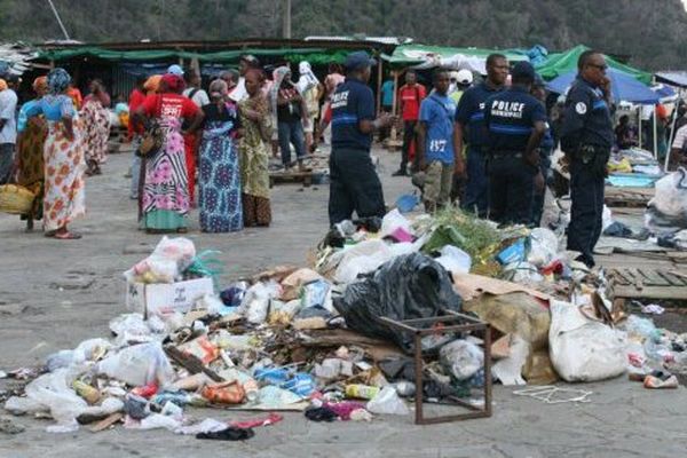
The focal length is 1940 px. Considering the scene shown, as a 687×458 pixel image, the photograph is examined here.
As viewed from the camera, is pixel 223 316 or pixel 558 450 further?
pixel 223 316

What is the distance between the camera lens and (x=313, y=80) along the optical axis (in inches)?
1566

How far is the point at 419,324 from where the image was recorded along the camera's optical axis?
10676mm

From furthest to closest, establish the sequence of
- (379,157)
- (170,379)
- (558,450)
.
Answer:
1. (379,157)
2. (170,379)
3. (558,450)

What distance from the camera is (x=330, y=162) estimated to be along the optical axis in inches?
673

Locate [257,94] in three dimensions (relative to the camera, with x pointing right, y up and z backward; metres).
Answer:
(-0.97, 1.51, -21.79)

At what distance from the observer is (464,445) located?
9.24 meters

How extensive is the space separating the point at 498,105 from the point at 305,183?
47.9 ft

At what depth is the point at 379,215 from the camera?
1678cm

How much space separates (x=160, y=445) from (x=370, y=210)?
7741mm

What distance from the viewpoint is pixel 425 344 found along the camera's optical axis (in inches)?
434

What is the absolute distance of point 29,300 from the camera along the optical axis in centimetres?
1539

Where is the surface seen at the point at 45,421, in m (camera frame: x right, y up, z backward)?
(-1.53, -0.99, -9.96)

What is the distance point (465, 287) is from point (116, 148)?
3298 cm

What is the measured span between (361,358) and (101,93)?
79.4ft

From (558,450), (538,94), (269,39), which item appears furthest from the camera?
(269,39)

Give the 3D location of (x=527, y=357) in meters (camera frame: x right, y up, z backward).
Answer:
(1.07, -0.75, -11.27)

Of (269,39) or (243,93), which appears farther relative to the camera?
(269,39)

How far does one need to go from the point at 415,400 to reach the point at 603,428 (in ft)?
3.41

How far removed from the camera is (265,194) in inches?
883

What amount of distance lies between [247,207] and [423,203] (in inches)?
80.6

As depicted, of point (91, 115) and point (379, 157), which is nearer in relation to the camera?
point (91, 115)

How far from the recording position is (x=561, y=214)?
69.8 ft
